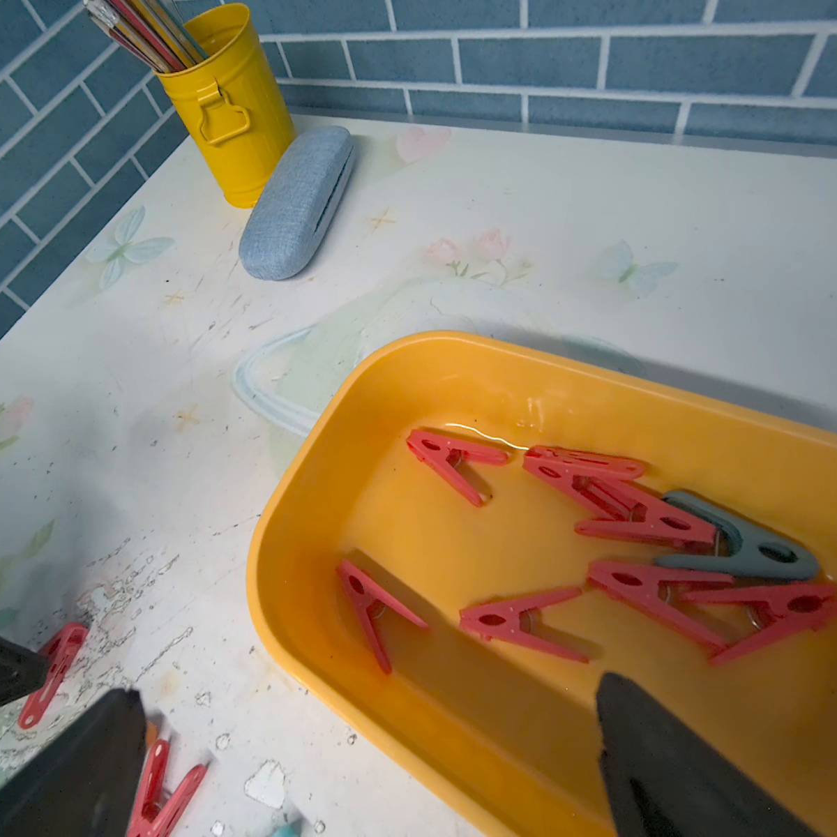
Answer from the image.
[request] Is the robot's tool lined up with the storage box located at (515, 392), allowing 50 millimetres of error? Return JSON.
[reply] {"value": false}
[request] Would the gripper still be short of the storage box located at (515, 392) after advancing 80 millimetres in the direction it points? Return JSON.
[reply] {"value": true}
